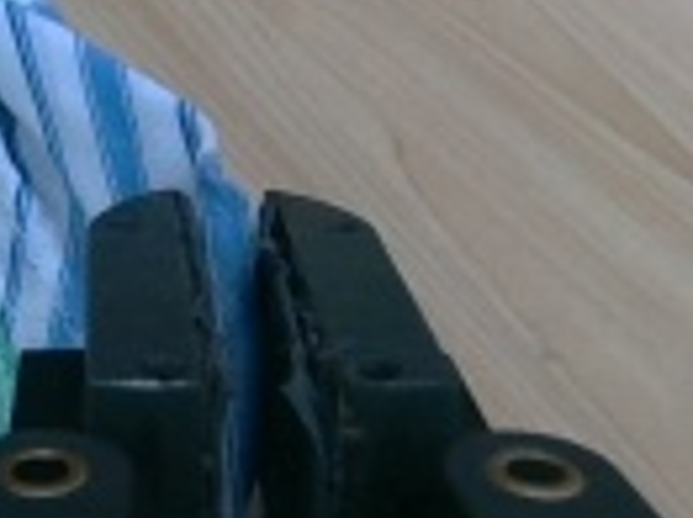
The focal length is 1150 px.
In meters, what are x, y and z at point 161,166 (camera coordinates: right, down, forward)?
(-0.015, -0.008, 0.093)

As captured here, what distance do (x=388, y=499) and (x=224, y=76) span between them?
19.7 centimetres

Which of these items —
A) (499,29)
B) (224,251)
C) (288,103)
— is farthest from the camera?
(499,29)

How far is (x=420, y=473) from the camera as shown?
7.6 centimetres

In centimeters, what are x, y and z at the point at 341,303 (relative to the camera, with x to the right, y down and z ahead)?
(-0.1, 0.3, 8.3)

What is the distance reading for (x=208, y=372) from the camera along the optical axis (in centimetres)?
7.6

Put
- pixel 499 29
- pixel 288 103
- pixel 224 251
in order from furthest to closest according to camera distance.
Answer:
pixel 499 29
pixel 288 103
pixel 224 251

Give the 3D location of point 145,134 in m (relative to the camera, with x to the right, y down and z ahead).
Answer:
(-0.017, -0.010, 0.093)

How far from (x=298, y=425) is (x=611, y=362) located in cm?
18.1

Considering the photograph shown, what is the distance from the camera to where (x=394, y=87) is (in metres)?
0.272

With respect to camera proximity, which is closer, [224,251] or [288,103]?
[224,251]

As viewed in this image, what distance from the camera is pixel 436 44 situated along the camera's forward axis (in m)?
0.281

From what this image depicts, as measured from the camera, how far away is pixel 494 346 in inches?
9.73

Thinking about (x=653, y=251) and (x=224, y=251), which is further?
(x=653, y=251)

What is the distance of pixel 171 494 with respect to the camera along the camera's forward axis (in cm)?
7.4

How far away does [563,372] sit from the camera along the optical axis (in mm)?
248

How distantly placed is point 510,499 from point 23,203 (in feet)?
0.169

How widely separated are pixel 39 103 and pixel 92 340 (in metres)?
0.028

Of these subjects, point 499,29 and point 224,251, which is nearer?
point 224,251

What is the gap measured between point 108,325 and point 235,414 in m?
0.015

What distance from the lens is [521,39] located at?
11.31 inches

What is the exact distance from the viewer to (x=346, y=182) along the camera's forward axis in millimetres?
257

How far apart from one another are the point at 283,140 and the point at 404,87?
3.4cm
